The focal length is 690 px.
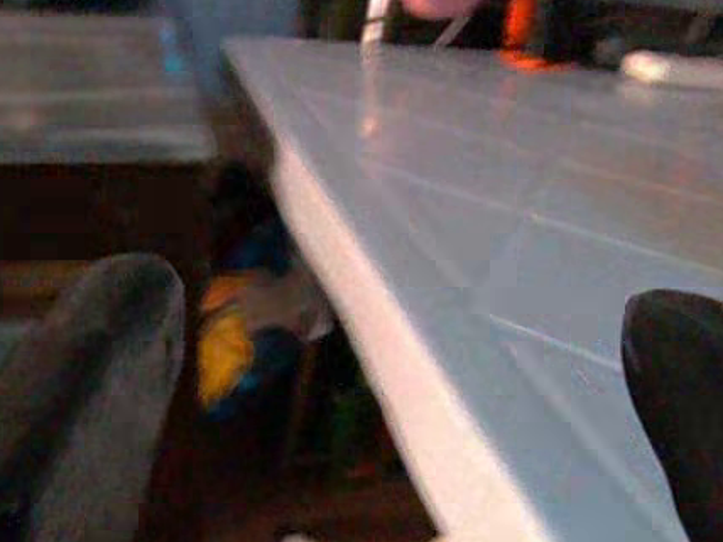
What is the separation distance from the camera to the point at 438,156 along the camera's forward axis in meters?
0.416

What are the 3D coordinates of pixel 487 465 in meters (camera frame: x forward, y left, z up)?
(0.193, -0.035, -0.055)

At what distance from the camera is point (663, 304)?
0.094m

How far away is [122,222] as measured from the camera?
0.402 metres

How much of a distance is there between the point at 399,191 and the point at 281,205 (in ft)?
0.280

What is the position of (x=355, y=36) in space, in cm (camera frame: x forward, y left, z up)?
(75.4, 0.7, 26.3)

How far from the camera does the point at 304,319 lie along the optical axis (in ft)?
2.811

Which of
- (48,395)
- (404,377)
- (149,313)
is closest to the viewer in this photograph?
(48,395)

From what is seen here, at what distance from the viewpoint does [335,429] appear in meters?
0.993

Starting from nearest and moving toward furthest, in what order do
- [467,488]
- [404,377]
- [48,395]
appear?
[48,395]
[467,488]
[404,377]

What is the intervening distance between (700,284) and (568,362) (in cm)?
10.3

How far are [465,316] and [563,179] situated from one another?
0.181 metres

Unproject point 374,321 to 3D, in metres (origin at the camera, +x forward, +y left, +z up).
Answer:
(0.266, -0.005, -0.020)

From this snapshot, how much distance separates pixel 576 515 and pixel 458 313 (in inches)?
3.78

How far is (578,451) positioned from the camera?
0.648ft

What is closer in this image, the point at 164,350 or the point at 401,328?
the point at 164,350

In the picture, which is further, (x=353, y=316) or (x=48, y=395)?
(x=353, y=316)

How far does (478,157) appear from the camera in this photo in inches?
16.55

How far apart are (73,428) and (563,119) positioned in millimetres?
512

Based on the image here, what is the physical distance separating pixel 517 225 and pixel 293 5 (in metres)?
0.744

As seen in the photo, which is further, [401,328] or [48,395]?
[401,328]

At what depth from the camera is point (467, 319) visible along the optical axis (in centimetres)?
25.3

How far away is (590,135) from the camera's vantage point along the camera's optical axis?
0.493m
